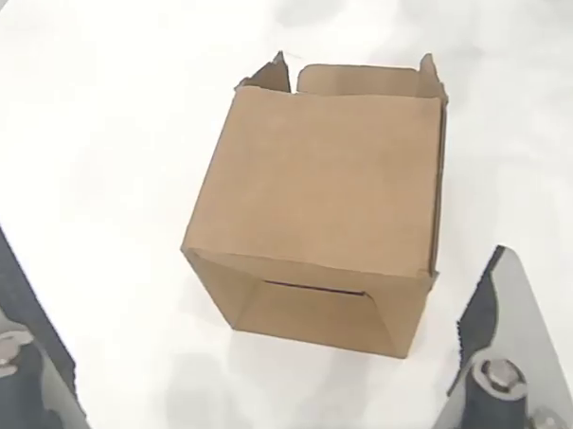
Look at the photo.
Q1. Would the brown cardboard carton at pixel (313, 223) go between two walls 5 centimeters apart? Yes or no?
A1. No

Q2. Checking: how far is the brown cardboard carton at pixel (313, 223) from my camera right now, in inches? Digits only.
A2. 6.1

